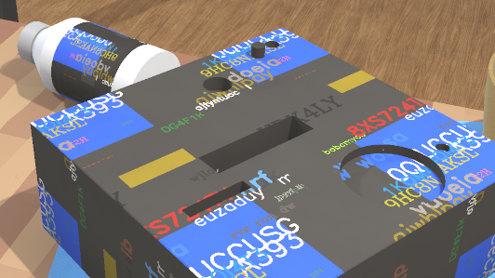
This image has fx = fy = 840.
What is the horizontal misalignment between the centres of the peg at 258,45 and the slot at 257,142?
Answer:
90 millimetres
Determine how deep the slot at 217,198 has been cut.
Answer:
7 millimetres
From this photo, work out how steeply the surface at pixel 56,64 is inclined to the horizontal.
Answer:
69°
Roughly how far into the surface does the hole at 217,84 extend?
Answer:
9 millimetres
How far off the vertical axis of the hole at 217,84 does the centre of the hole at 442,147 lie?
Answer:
126 millimetres
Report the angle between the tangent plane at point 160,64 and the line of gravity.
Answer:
0°
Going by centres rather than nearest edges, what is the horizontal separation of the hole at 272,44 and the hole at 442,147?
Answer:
132 millimetres
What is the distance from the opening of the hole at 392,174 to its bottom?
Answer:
6 millimetres
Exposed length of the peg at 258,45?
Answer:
7 millimetres
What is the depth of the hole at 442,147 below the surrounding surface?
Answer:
4 millimetres
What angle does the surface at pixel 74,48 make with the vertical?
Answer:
51°
